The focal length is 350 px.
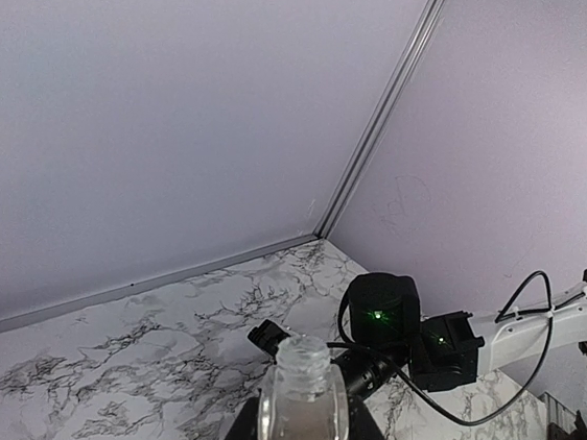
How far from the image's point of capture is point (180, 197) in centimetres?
50.5

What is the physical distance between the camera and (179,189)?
49.4 cm

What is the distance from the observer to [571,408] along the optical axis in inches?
23.38

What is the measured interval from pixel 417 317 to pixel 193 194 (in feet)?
1.198

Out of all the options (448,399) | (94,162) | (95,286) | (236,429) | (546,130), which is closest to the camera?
(236,429)

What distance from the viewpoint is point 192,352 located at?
1.402ft

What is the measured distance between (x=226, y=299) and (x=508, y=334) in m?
0.411

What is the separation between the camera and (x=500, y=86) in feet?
2.100

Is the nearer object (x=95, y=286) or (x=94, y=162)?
(x=94, y=162)

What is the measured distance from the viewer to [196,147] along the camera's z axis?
47.7 centimetres

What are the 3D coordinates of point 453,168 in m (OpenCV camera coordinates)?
(0.361, -0.118, 0.735)

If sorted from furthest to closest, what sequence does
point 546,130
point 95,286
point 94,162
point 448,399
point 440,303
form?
point 440,303 → point 546,130 → point 448,399 → point 95,286 → point 94,162

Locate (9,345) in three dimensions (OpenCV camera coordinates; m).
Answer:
(-0.333, 0.144, 0.302)

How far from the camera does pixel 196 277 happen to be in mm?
567

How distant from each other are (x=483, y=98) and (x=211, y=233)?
24.98 inches

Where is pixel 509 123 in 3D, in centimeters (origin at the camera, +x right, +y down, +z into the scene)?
(46.4, -21.2, 64.5)

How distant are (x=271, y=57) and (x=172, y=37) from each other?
6.65 inches

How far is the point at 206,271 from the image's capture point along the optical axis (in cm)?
59.0

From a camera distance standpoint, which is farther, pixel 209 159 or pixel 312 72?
pixel 312 72

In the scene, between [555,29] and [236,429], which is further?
[555,29]

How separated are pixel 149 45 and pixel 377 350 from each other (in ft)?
1.337

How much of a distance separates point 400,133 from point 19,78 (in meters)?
0.758

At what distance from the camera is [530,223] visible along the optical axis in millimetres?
647
